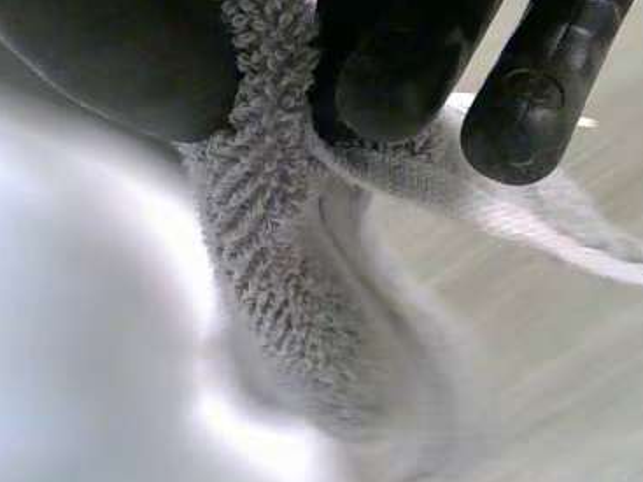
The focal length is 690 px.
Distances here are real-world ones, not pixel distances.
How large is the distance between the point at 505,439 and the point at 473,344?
73 mm

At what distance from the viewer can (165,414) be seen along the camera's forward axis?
0.465 meters

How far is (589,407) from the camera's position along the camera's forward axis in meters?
0.508

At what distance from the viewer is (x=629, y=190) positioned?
0.515 m

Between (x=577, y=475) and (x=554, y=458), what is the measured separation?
0.018 meters

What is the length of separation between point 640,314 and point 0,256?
43.6 cm

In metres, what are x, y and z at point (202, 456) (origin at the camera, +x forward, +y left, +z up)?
(0.470, 0.080, -0.143)

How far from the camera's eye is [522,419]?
52.9 centimetres

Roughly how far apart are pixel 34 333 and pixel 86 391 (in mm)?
48

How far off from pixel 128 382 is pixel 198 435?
0.204 feet

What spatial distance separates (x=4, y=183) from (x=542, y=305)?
1.315 ft

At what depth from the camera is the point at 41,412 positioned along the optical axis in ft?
1.306

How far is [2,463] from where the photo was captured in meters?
0.365

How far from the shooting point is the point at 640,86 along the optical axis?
0.520 m

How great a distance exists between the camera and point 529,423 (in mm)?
526

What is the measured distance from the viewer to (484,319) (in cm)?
55.4

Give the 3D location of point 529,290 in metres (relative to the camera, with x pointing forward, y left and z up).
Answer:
(0.539, -0.159, -0.037)

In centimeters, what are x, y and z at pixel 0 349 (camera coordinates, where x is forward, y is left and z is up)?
(40.0, 18.6, -6.3)
